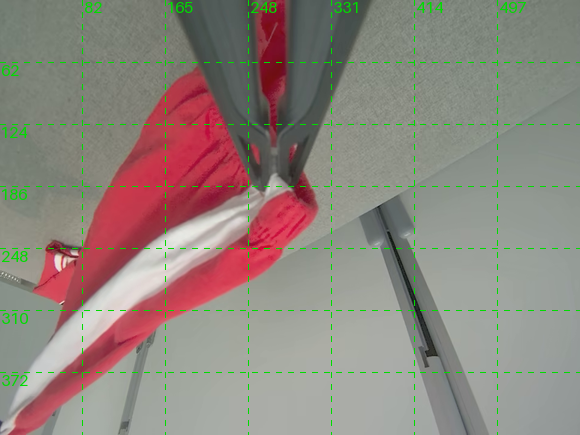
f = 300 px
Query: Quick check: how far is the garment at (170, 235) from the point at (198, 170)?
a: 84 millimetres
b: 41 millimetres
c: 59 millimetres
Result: b
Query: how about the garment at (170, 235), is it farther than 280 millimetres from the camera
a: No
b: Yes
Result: a
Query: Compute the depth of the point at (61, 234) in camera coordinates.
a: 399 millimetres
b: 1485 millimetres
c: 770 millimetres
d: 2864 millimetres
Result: a
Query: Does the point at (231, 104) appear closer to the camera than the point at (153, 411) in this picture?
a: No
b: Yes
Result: b
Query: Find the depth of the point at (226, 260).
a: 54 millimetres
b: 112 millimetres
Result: b
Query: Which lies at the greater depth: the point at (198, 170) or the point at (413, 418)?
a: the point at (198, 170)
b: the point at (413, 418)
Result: b
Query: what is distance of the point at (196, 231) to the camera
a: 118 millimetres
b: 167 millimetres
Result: a
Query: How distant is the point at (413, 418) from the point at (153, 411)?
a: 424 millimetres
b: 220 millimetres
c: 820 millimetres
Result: c
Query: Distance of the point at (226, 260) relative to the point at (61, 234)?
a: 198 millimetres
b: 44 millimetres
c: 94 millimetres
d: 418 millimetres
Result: d
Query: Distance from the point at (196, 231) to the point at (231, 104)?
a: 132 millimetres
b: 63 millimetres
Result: b
